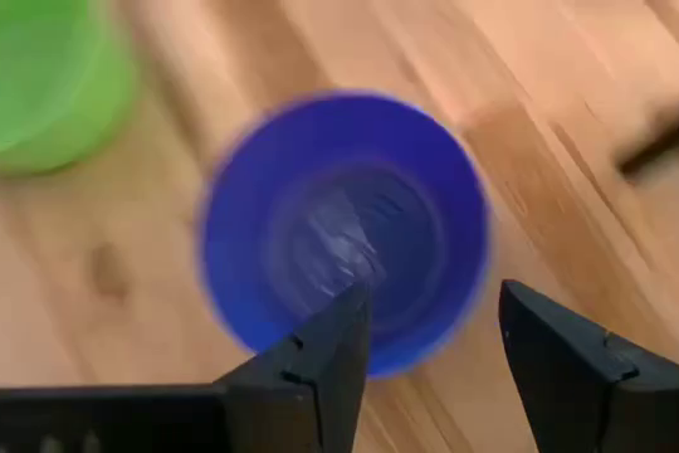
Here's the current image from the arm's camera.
Along the horizontal axis, is the end effector left of the green bowl at pixel (62, 63)? Return a boolean.
Answer:
false
To get the green bowl at pixel (62, 63) over to the blue bowl at pixel (347, 201), would it have to go right or left in the image?
Answer:
right
To place the green bowl at pixel (62, 63) at the blue bowl at pixel (347, 201), would a person move it down or up in the picture?
Answer:
down
